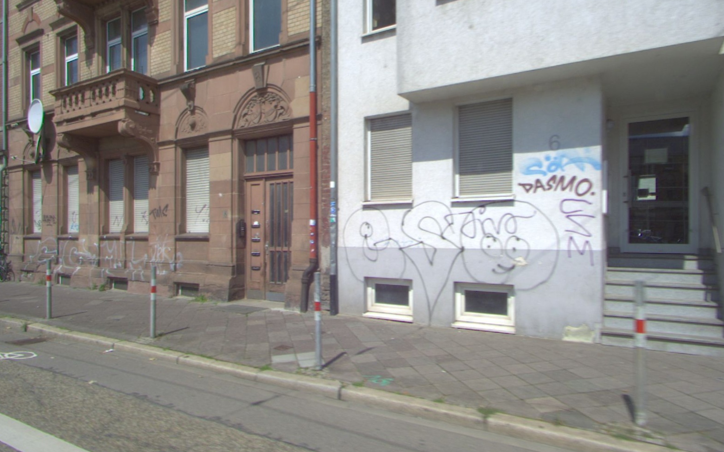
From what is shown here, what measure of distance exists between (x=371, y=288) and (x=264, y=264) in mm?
2716

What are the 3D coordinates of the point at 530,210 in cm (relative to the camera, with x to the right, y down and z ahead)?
(239, -21, 639)

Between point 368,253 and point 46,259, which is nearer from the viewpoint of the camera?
point 368,253

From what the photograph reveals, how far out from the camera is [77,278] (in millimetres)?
12541

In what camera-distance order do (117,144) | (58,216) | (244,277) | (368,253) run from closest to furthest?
(368,253), (244,277), (117,144), (58,216)

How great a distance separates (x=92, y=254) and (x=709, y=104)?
13953 mm

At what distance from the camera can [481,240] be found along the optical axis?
6762 mm

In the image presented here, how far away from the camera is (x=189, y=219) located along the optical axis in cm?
1072

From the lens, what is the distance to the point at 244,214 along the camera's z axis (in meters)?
9.76

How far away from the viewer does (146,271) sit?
11007 mm

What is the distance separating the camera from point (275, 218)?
1112 centimetres

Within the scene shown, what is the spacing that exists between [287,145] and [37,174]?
10.4 meters

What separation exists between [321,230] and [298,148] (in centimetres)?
160

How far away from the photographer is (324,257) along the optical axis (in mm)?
8284

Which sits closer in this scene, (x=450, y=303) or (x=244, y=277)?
(x=450, y=303)

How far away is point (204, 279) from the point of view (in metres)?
9.84

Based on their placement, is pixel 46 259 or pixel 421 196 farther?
pixel 46 259

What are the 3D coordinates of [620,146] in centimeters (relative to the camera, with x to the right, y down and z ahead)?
(426, -127, 742)

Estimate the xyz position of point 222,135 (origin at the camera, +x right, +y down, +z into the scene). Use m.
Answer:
(-2.96, -1.84, 9.74)

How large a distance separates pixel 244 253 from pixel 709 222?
8315 mm

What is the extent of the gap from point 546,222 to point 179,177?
8.13 metres

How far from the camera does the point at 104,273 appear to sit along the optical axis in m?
11.9

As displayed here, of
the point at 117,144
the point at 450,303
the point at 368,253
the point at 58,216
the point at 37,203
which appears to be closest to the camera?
the point at 450,303
